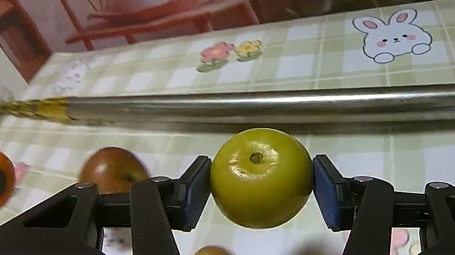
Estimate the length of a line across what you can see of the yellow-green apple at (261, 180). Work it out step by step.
Real size: about 4.0 cm
Endpoints: (261, 128), (261, 229)
Apparent size = 229 - 128 = 101 px
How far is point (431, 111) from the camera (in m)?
0.232
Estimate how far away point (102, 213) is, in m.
0.084
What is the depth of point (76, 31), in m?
0.710
